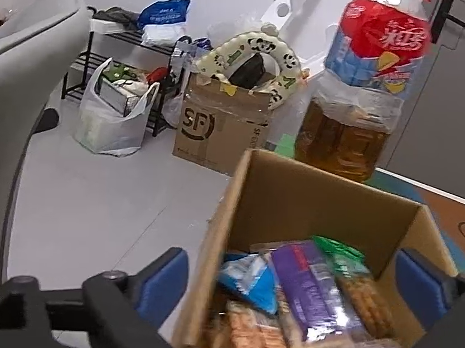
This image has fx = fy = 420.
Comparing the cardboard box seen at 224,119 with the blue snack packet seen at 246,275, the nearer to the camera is the blue snack packet.
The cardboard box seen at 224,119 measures 38.4 cm across.
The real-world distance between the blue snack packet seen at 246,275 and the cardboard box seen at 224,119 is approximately 152.7 cm.
